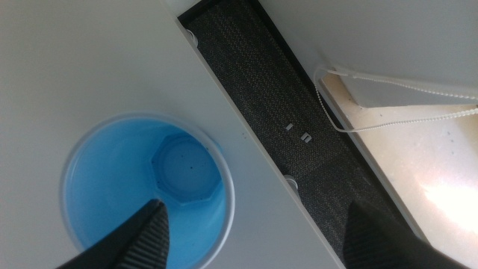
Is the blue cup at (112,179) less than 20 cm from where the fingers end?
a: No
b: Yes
b

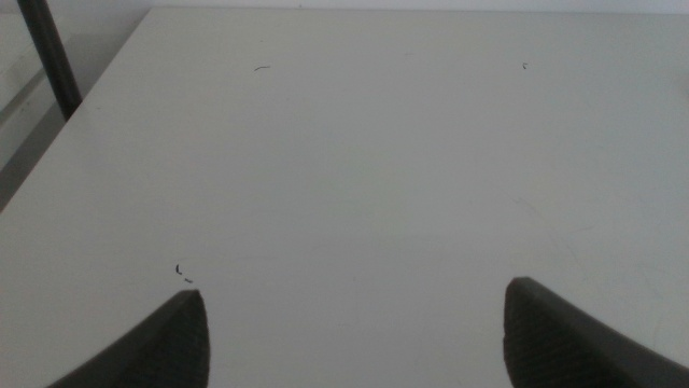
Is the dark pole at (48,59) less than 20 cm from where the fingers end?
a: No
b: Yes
a

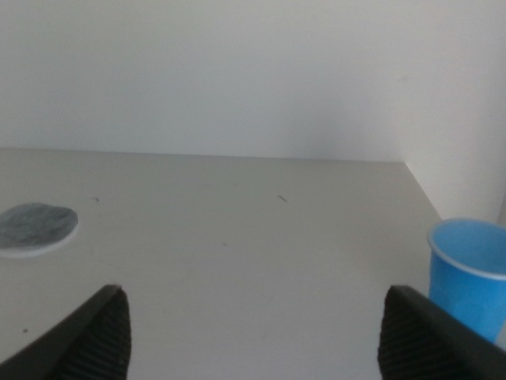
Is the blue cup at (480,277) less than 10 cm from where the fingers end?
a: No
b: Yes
a

